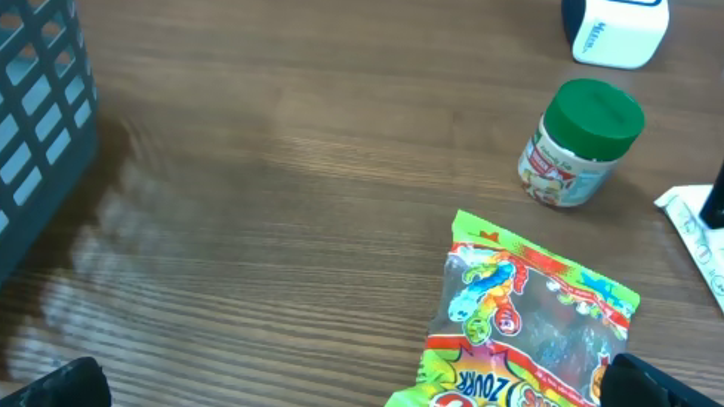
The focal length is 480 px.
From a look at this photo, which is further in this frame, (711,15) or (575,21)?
(711,15)

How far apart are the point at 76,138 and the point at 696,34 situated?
687mm

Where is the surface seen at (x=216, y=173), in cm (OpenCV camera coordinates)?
(-11.6, -2.4, 38.4)

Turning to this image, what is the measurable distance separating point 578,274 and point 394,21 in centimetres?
34.9

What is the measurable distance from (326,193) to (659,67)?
0.424 meters

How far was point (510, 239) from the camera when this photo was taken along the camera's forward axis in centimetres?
34.0

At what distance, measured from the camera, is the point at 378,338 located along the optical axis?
1.027 ft

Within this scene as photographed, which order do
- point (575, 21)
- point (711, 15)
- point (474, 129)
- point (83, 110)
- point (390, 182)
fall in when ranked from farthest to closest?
1. point (711, 15)
2. point (575, 21)
3. point (474, 129)
4. point (390, 182)
5. point (83, 110)

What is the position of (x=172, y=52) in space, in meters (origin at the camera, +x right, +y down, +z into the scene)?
(-0.187, -0.149, 0.472)

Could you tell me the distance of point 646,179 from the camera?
43.1 centimetres

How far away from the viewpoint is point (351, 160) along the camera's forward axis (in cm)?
40.8

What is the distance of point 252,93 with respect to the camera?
447mm

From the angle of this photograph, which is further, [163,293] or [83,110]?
[83,110]

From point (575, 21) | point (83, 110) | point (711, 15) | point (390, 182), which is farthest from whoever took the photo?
point (711, 15)

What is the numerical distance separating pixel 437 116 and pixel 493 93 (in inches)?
2.87

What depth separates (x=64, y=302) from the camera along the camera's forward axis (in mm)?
305

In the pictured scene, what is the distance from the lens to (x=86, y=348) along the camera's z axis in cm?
28.9

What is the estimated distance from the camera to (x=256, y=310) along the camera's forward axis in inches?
12.46

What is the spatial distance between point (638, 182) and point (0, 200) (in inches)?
18.96

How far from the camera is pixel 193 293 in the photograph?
31.9 cm

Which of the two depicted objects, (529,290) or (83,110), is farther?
(83,110)

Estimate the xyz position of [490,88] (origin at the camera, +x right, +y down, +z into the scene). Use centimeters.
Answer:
(13.0, -11.7, 48.8)

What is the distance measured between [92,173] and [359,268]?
8.70 inches
